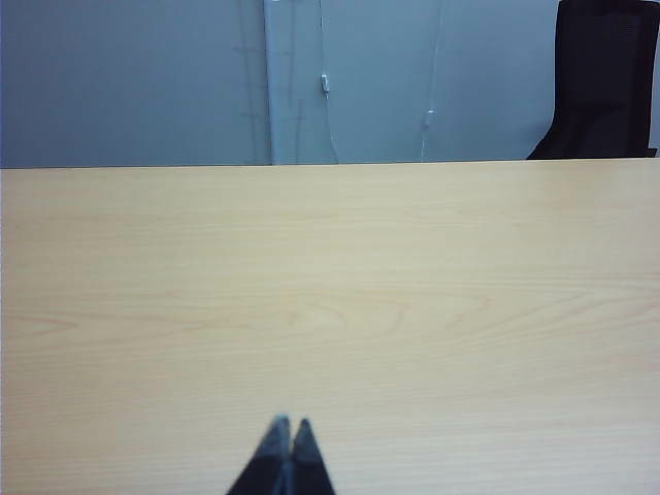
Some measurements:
What's the distance to the point at (155, 453) from the camera position (centimeters)? Just the number.
28.0

How much distance lies between the point at (261, 55) and the point at (135, 439), point to point (centimeters)? Just the number.
190.1

camera to the point at (451, 210) distance pls
Report lengths in centimeters. Just the number.
59.5

dist the point at (121, 364) to the point at (451, 210) (centimeters)? Just the number.
41.4

